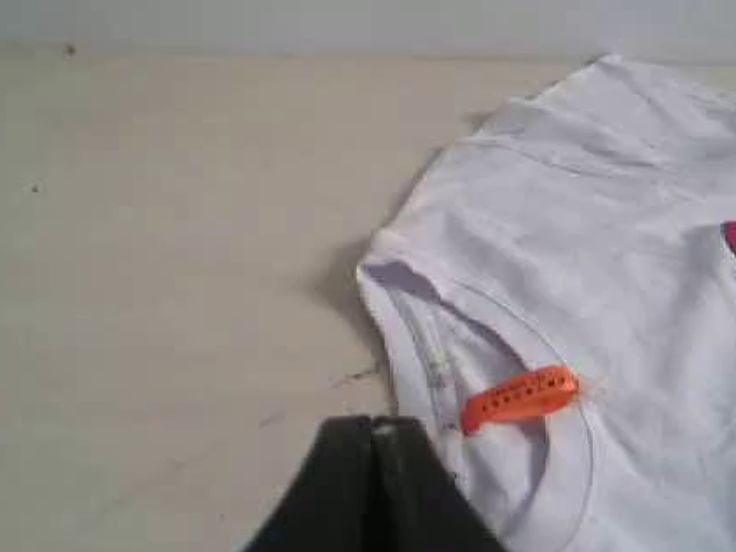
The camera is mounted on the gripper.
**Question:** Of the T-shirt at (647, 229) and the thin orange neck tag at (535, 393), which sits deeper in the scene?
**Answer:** The T-shirt is further away.

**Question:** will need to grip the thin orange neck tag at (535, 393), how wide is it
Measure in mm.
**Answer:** Around 17 mm, I'd say.

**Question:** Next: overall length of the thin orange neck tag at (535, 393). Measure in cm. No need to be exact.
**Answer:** About 5 cm.

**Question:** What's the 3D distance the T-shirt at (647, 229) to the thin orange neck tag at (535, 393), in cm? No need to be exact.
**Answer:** Best guess: 17 cm.

